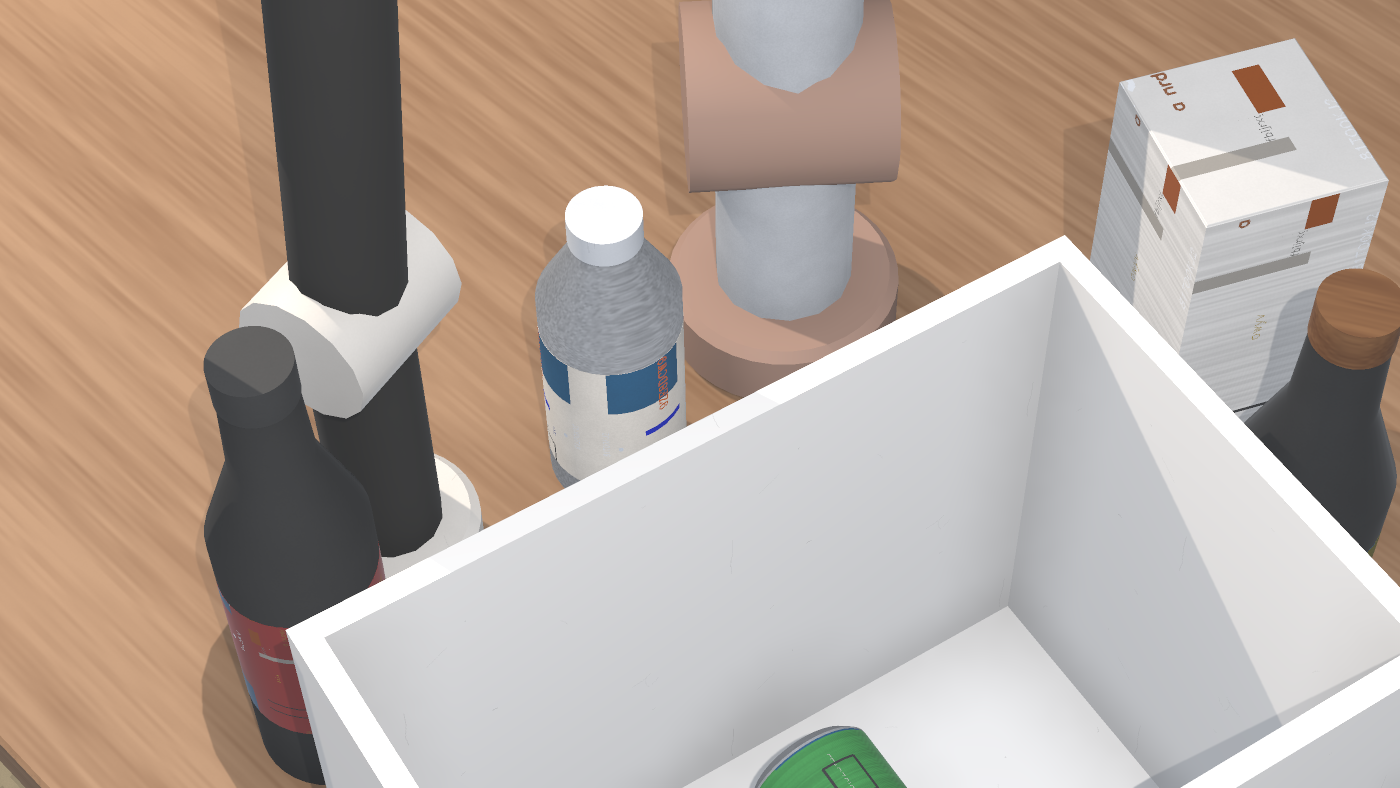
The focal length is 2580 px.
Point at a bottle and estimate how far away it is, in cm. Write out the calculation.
Pixel: (609, 338)
Opposite edges: (539, 341), (683, 327)
Size in the image = sqrt((683 - 539)^2 + (341 - 327)^2) = 145 px
Physical size ≈ 5.7 cm
Depth = focal length * physical size / size in the image = 2580 * 5.7 / 145 = 101.4 cm
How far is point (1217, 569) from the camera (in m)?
0.883
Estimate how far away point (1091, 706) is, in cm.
102.7
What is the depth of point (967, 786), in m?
1.006
